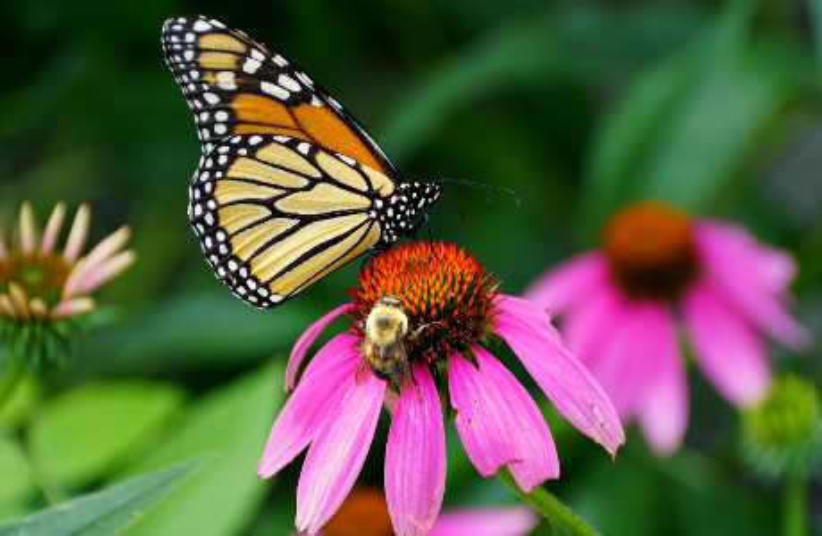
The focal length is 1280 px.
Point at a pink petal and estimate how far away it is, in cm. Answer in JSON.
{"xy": [560, 374], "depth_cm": 20.2}
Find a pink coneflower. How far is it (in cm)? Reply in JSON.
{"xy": [663, 293], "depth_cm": 35.0}
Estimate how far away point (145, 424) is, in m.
0.293
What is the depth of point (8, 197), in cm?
43.7
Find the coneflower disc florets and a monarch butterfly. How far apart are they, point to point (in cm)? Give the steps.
Coneflower disc florets: at (431, 295), depth ≈ 21.7 cm
Monarch butterfly: at (281, 167), depth ≈ 27.6 cm
Difference in the image plane ≈ 4.1 cm
Depth difference = 27.6 − 21.7 = 5.9 cm
Distance = √(difference in the image plane² + depth difference²) = √(4.1² + 5.9²) = 7.2 cm
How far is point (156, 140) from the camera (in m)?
0.449
